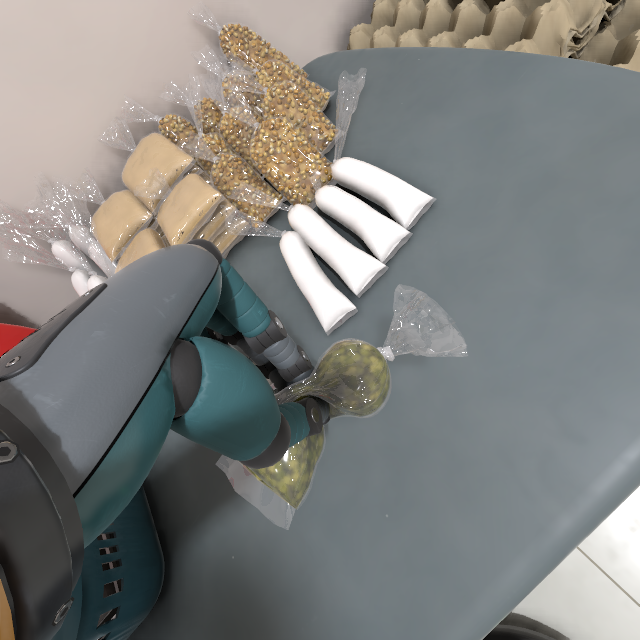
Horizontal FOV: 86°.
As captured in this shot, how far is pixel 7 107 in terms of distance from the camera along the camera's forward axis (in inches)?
14.20

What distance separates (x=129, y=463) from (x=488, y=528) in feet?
0.675

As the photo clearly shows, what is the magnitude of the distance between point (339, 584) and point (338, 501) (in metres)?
0.048

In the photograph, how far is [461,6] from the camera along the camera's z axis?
40.3 cm

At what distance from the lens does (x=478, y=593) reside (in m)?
0.189

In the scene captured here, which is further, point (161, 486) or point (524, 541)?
point (161, 486)

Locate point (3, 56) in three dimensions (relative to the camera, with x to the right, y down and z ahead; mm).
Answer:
(-313, -261, 340)

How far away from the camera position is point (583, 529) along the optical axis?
0.590 ft

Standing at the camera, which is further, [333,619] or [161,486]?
[161,486]

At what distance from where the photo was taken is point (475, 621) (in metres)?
0.187

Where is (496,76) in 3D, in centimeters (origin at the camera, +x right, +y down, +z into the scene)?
(15.5, -21.4, 30.1)

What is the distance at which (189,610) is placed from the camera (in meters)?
0.272

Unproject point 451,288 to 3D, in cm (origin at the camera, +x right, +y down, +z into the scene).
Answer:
(9.8, -2.3, 25.6)

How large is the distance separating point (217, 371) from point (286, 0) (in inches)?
22.10

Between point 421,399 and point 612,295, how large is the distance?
0.130m

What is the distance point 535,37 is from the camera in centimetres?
35.3

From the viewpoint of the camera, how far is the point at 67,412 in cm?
6.6

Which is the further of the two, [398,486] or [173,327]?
[398,486]

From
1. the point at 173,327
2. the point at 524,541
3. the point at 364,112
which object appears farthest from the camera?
the point at 364,112

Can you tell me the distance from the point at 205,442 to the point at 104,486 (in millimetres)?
38

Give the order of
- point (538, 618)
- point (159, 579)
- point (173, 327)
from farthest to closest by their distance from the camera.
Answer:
point (538, 618)
point (159, 579)
point (173, 327)

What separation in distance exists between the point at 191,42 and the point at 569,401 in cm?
53.7

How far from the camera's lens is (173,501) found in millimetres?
317
